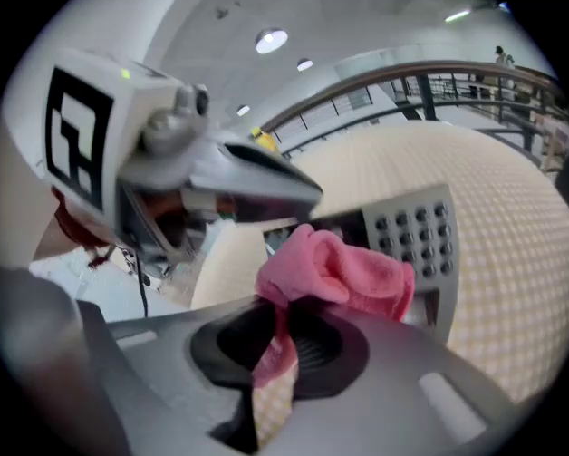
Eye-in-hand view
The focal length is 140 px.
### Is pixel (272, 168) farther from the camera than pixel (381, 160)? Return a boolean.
false

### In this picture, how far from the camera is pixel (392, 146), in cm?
29.8

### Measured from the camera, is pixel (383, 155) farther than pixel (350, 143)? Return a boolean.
false

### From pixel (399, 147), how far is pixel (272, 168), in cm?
40.8

